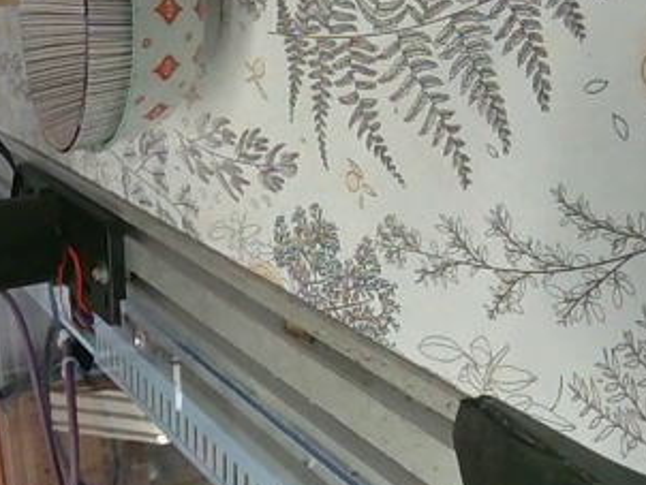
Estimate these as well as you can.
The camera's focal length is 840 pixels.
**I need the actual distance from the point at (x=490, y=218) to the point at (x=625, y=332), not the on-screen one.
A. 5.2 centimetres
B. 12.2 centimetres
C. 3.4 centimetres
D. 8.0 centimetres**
A

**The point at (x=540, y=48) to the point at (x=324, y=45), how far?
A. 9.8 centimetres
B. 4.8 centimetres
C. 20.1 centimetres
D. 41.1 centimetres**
A

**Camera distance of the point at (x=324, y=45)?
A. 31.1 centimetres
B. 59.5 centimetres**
A

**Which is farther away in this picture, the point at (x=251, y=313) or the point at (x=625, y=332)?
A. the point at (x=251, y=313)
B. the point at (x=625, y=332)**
A

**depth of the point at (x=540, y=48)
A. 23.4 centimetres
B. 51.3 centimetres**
A

